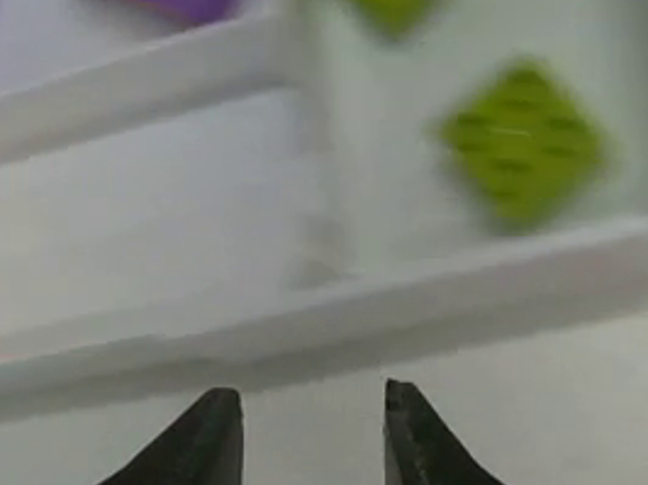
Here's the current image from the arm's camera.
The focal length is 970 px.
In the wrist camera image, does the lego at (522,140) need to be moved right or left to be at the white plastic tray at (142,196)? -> left
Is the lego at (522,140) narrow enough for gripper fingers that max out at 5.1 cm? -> yes
